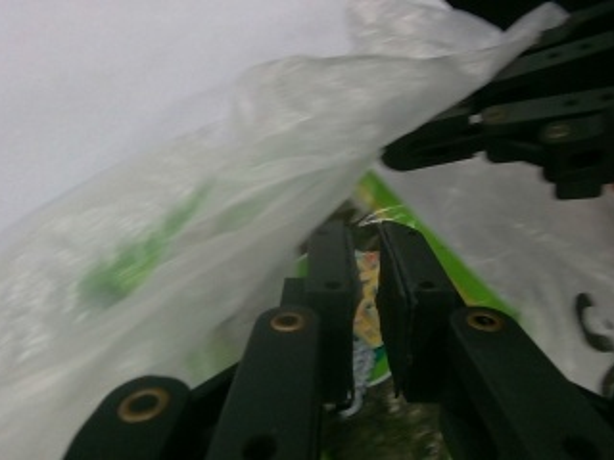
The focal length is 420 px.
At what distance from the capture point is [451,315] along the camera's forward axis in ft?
0.229

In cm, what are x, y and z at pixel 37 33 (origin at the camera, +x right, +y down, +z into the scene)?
(-11.5, -8.4, 18.1)

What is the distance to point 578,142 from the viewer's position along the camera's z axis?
0.125m

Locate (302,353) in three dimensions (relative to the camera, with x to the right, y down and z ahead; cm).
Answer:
(-0.1, 1.8, 6.1)

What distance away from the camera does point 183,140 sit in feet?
0.594

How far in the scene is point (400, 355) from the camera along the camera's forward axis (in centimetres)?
7.7

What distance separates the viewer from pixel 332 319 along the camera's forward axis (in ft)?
0.252

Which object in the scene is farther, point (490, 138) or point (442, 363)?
point (490, 138)

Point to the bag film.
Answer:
[204, 192]

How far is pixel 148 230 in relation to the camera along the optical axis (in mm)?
130

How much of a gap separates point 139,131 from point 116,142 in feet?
0.036

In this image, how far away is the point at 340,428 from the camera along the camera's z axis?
134mm

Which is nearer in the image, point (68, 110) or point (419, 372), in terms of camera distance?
point (419, 372)

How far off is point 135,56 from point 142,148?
0.052m

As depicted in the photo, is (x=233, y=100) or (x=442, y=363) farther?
(x=233, y=100)

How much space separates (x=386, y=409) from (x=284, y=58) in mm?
164

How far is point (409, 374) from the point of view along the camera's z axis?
0.074 metres

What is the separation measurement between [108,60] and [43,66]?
2.5 cm
